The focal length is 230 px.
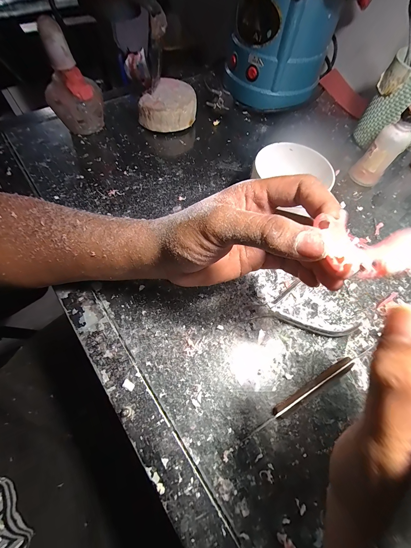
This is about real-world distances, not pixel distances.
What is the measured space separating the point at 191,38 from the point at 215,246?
0.967m

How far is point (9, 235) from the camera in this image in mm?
200

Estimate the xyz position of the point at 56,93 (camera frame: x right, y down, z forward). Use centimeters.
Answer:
(-20.7, -25.1, 32.5)

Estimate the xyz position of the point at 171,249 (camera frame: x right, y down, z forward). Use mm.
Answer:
(-24, -18, 166)

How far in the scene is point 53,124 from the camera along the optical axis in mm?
378

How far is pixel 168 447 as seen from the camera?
0.640 feet

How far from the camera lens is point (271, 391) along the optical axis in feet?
0.716

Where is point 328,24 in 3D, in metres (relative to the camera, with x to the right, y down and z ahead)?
(0.183, -0.371, 0.349)

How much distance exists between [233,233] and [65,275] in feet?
0.544

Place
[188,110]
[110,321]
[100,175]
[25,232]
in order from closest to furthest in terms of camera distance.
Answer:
1. [25,232]
2. [110,321]
3. [100,175]
4. [188,110]

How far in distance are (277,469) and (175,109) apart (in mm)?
448

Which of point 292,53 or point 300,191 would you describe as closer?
point 300,191

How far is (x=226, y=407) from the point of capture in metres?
0.210

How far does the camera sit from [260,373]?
0.735 ft

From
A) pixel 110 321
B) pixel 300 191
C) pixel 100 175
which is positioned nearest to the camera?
pixel 300 191

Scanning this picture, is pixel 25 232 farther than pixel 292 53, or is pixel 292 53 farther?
pixel 292 53

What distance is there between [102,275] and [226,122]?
13.88 inches

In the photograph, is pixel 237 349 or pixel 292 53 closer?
pixel 237 349

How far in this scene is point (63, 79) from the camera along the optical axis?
0.311m

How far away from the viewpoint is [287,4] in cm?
30.3

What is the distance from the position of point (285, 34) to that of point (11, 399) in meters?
0.680

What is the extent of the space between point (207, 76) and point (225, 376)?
1.783 ft

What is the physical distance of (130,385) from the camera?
0.213m
